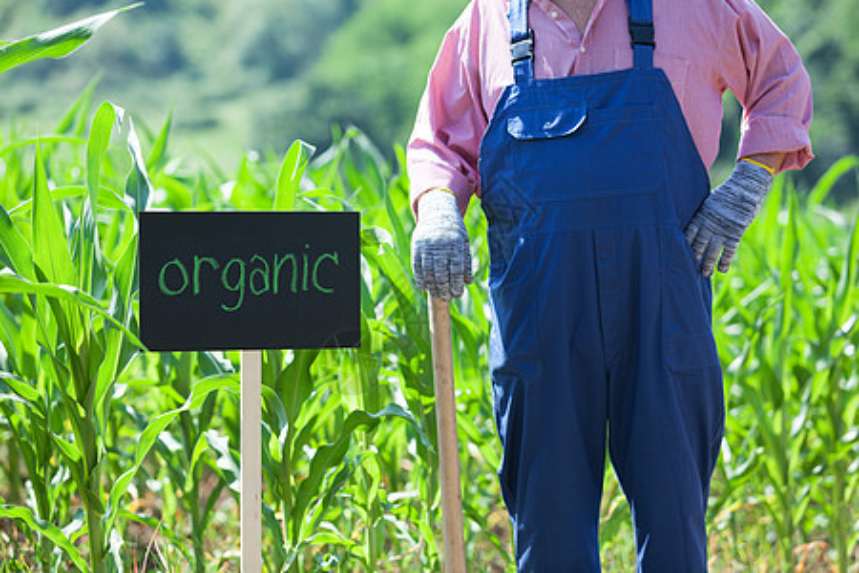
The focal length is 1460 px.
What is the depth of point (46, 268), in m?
2.776
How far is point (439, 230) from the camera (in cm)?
273.1
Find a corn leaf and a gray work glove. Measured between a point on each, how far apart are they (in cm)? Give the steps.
Corn leaf: at (50, 233), depth ≈ 277.0 cm
Gray work glove: at (728, 216), depth ≈ 268.9 cm
Difference in the image plane ≈ 126.9 cm
Depth difference = 277.0 - 268.9 = 8.1 cm
Total distance = √(difference in the image plane² + depth difference²) = √(126.9² + 8.1²) = 127.2 cm
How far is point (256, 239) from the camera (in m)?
2.704
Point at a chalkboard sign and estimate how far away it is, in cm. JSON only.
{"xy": [249, 279], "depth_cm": 270.6}
